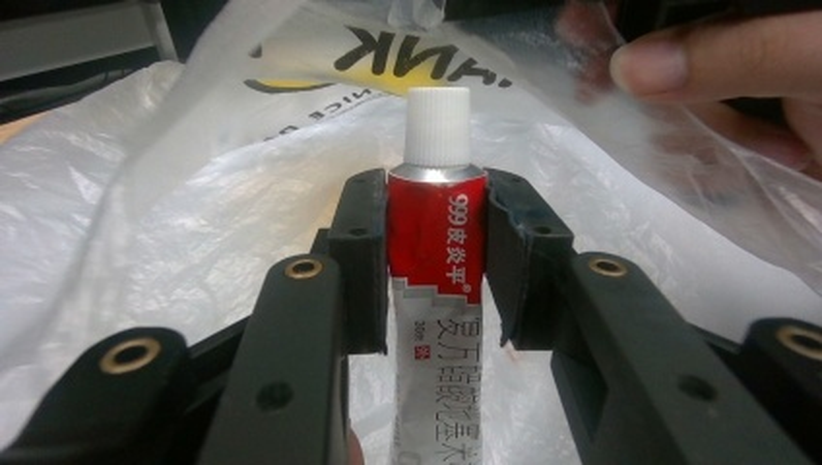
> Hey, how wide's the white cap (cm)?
1.5 centimetres.
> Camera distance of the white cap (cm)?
10.0 centimetres.
